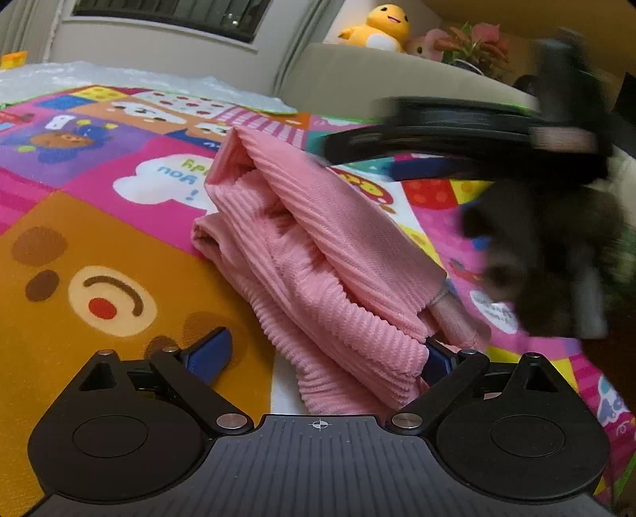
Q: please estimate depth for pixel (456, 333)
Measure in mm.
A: 139 millimetres.
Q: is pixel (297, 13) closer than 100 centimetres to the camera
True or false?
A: False.
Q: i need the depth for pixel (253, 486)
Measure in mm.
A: 41 millimetres.
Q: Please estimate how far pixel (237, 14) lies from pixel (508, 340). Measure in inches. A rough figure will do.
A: 92 inches.
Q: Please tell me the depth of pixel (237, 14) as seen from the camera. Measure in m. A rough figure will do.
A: 1.47 metres.
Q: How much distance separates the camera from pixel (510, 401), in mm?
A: 60 millimetres.
